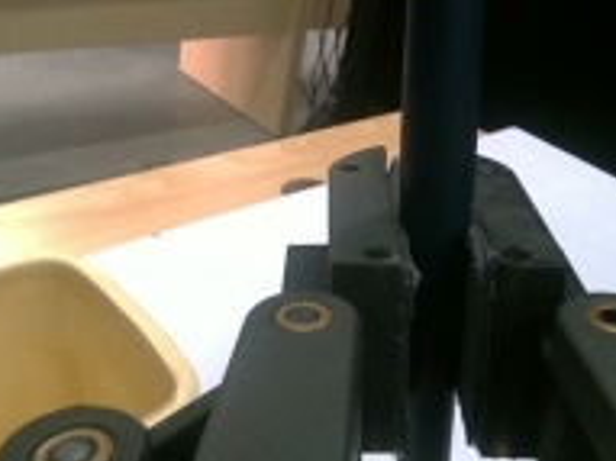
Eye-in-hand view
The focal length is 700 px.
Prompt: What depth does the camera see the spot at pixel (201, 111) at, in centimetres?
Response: 218.1 centimetres

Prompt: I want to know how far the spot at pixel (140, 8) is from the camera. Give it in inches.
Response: 65.6 inches

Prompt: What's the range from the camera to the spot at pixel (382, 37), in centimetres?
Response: 153.1 centimetres

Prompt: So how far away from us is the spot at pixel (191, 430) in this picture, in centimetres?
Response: 7.3 centimetres

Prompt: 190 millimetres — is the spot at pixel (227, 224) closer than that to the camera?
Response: no

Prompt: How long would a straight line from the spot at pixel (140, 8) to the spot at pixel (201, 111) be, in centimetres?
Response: 54.4 centimetres

